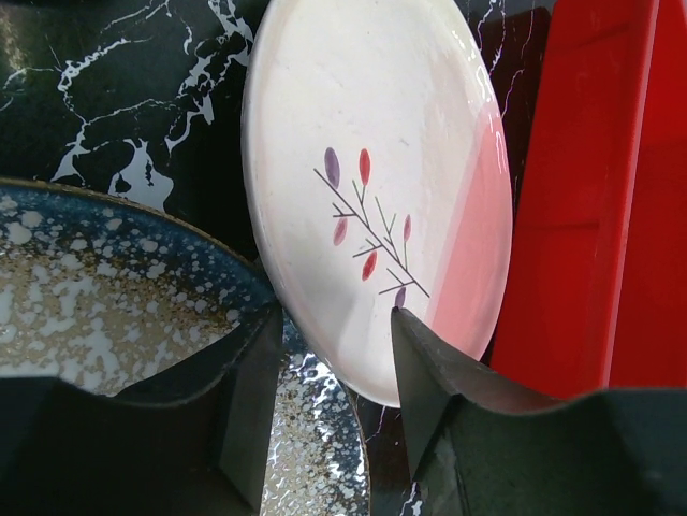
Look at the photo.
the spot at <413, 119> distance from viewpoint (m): 0.20
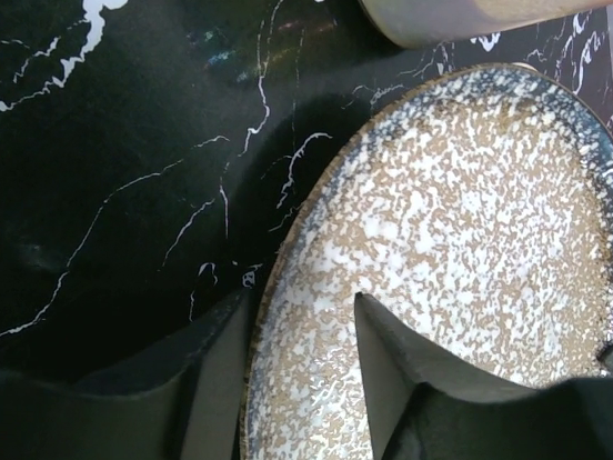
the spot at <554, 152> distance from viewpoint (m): 0.22
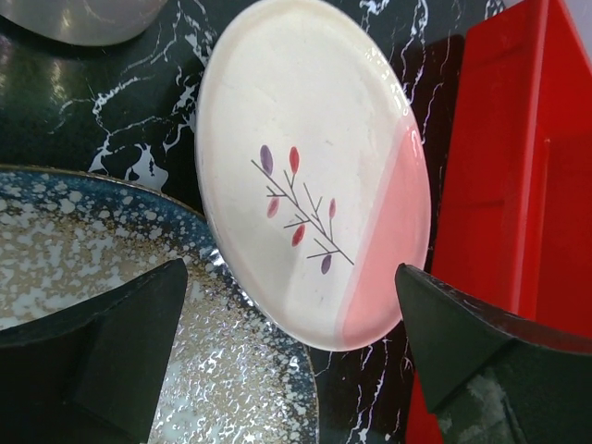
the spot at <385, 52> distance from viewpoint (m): 0.29
